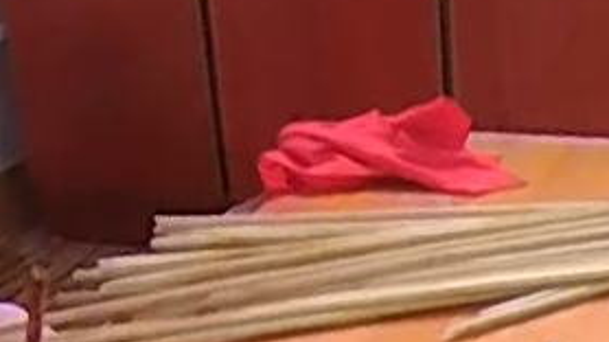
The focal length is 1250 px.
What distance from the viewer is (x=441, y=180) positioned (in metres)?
1.090

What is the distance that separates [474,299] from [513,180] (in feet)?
0.714

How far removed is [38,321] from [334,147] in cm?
34.2

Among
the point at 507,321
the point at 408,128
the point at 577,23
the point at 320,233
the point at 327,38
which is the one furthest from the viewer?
the point at 327,38

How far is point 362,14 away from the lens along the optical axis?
1722 millimetres

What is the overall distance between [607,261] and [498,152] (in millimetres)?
233

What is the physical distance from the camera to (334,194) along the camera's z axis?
1.076 m

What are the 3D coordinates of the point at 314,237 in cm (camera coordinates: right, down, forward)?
(0.8, 5.2, 97.2)

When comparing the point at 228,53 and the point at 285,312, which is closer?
the point at 285,312

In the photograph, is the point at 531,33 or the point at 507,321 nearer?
the point at 507,321

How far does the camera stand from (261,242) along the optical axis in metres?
0.970

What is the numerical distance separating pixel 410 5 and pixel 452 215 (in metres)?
0.756

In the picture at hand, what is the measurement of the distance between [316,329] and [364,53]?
2.965ft

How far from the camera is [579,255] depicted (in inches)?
36.12

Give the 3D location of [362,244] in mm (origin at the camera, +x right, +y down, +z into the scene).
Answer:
(45, 56, 957)

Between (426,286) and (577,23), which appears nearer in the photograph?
(426,286)

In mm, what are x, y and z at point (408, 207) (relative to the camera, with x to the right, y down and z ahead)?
(86, 30, 1029)

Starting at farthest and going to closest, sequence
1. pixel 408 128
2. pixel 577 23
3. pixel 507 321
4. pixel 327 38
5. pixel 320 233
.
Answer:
pixel 327 38 → pixel 577 23 → pixel 408 128 → pixel 320 233 → pixel 507 321

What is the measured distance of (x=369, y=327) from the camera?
883 mm

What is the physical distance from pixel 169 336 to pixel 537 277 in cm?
26.7

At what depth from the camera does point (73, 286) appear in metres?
0.924

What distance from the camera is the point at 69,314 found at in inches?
35.33

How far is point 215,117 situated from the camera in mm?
1818
